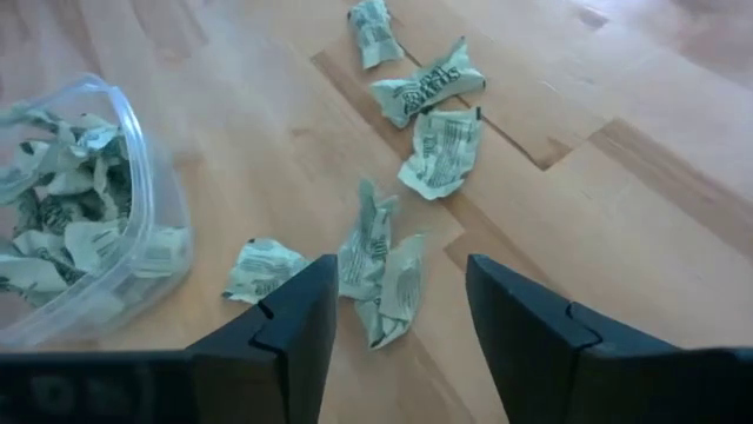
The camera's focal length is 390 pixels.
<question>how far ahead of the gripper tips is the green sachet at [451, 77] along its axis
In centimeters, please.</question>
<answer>10.5 cm from the fingertips.</answer>
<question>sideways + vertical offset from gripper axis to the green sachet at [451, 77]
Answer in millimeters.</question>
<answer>You'd move 27 mm right and 50 mm up.</answer>
